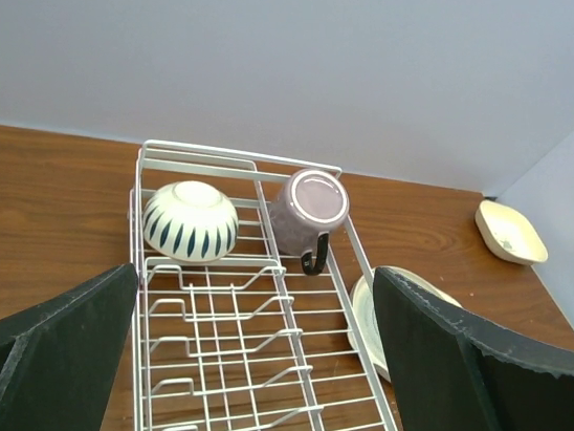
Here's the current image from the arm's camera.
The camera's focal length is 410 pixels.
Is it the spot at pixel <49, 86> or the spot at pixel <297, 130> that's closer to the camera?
spot at pixel <49, 86>

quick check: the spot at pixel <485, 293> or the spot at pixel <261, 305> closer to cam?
spot at pixel <261, 305>

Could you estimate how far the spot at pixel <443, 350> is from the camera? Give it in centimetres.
9.0

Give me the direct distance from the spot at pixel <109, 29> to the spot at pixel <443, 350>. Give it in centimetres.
53.5

